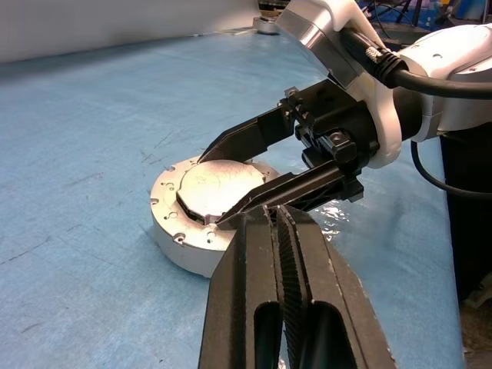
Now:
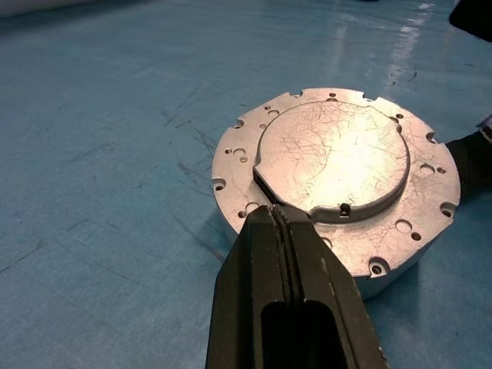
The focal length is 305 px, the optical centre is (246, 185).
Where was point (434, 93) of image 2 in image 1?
hidden
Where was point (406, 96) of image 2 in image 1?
hidden
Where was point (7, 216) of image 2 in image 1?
[25, 220]
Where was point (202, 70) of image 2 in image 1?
[176, 118]
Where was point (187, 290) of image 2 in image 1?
[141, 269]
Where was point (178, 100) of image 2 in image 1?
[154, 142]
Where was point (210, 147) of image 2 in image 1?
hidden
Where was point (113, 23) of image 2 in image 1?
[110, 72]
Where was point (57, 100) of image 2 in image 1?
[61, 137]
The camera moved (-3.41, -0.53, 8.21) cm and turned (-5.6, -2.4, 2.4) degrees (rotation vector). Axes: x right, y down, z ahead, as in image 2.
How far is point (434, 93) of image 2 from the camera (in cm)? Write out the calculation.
In image 1: hidden, so can't triangulate
Depth by eye: about 27.5 cm
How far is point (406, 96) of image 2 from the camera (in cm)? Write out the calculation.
In image 1: hidden, so can't triangulate
Depth by eye: about 26.9 cm
